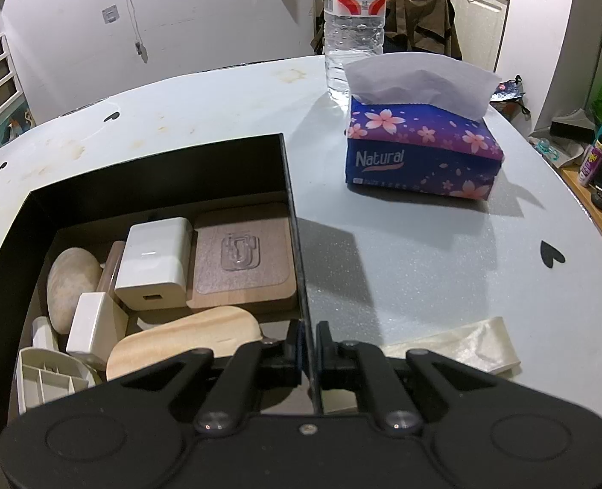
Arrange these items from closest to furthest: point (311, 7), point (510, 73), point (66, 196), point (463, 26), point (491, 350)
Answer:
point (491, 350), point (66, 196), point (311, 7), point (510, 73), point (463, 26)

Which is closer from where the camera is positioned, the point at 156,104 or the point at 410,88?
the point at 410,88

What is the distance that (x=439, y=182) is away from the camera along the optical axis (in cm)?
21.5

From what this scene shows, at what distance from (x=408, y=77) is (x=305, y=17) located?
87.1cm

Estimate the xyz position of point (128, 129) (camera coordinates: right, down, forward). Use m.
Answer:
(-0.218, -0.145, 0.339)

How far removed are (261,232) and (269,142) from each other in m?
0.054

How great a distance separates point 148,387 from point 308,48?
1083 millimetres

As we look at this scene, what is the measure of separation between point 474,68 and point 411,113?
60 mm

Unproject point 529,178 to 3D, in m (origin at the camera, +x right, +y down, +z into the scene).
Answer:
(0.219, -0.065, 0.244)

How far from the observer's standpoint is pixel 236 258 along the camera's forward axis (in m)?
0.183

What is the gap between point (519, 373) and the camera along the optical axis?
5.50 inches

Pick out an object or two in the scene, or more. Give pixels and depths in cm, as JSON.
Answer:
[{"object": "black open box", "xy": [159, 176], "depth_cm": 18.4}, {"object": "pale stone", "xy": [72, 287], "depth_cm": 16.1}, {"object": "brown wooden coaster", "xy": [243, 262], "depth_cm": 18.1}, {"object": "cream strip", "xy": [467, 347], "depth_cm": 14.9}, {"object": "white charger", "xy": [155, 264], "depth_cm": 16.8}, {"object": "blue floral tissue pack", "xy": [424, 159], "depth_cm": 20.3}]

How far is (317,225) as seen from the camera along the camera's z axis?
21.8 cm

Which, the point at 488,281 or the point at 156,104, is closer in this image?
the point at 488,281

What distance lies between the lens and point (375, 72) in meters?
0.196

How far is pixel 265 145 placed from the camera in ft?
0.583

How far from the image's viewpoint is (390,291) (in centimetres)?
18.2

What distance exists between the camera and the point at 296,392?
5.77 inches
